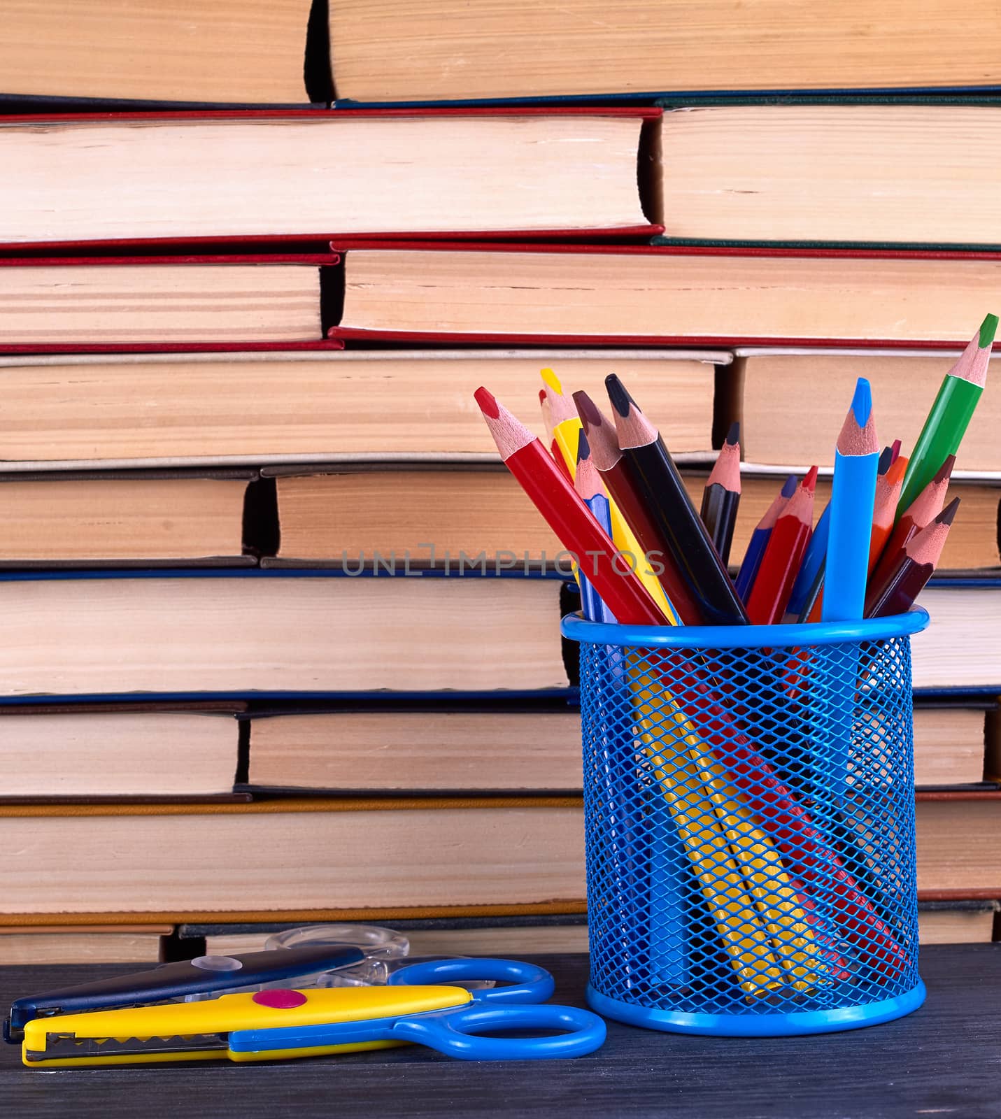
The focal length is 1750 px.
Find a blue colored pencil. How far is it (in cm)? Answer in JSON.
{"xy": [852, 512], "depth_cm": 42.3}
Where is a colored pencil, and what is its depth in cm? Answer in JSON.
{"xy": [619, 523], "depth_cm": 44.5}
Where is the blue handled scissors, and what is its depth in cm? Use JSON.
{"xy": [447, 1020], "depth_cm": 43.3}
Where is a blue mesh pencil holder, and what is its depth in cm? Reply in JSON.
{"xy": [751, 824], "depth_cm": 43.2}
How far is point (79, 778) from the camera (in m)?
0.522
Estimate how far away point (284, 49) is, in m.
0.518
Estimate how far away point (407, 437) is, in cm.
51.7
